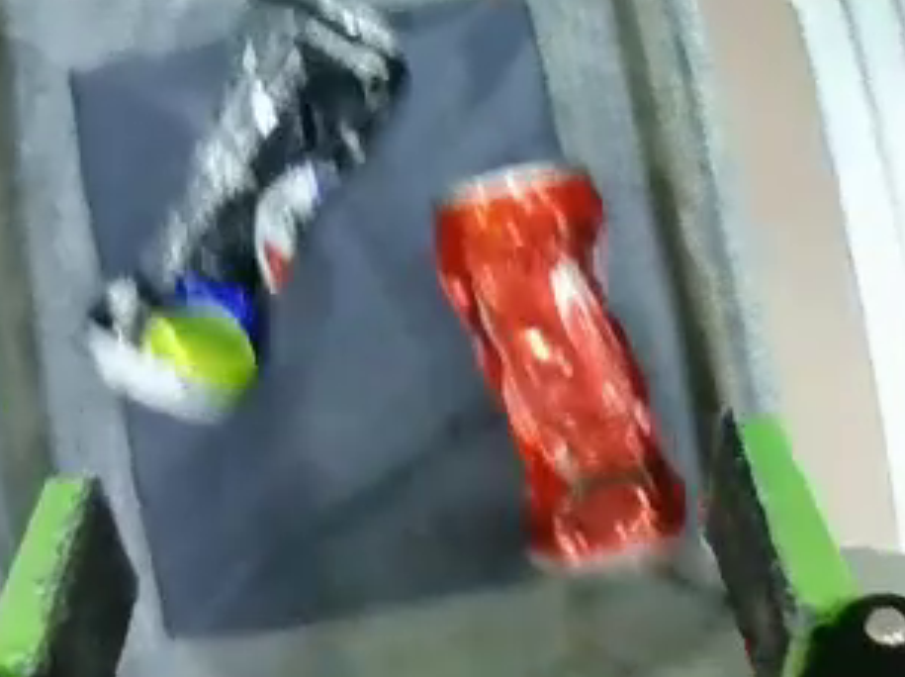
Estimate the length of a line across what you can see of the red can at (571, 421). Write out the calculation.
Physical size ≈ 11.8 cm
Endpoints: (500, 175), (610, 557)
Apparent size = √((610 - 500)² + (557 - 175)²) = 398 px
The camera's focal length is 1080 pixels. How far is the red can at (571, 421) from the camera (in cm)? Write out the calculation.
Distance = focal length · physical size / apparent size = 1080 · 11.8 / 398 = 32.0 cm
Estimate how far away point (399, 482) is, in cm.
34.8
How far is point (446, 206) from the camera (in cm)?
32.3
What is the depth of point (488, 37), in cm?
36.7
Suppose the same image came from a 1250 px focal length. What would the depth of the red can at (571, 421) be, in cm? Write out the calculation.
Distance = focal length · physical size / apparent size = 1250 · 11.8 / 398 = 37.1 cm
